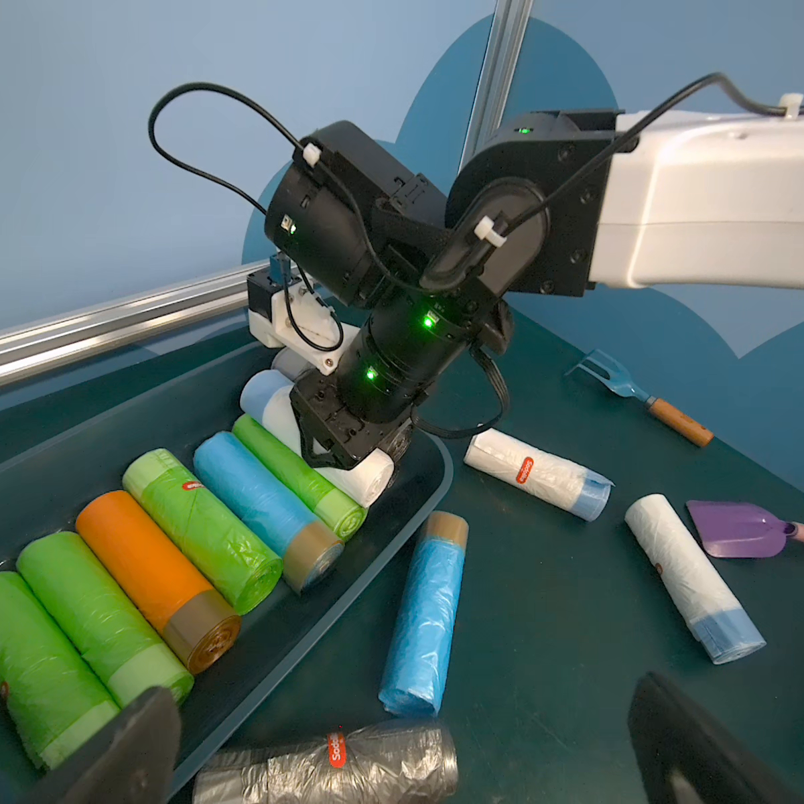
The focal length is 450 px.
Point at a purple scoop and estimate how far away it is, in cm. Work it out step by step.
Pixel: (739, 531)
Edge pixels: (739, 558), (742, 503)
Size in the image = √((742 − 739)² + (558 − 503)²) = 55 px
True size ≈ 6.1 cm
Distance = focal length × true size ÷ size in the image = 450 × 6.1 ÷ 55 = 49.9 cm
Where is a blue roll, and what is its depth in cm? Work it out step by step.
Pixel: (413, 682)
Edge pixels: (400, 609), (454, 621)
Size in the image = √((454 − 400)² + (621 − 609)²) = 55 px
True size ≈ 4.0 cm
Distance = focal length × true size ÷ size in the image = 450 × 4.0 ÷ 55 = 32.7 cm
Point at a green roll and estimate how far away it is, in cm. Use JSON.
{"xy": [60, 705], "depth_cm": 25.7}
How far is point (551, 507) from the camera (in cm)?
47.0
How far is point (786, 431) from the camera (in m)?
0.575
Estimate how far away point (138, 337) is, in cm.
44.8
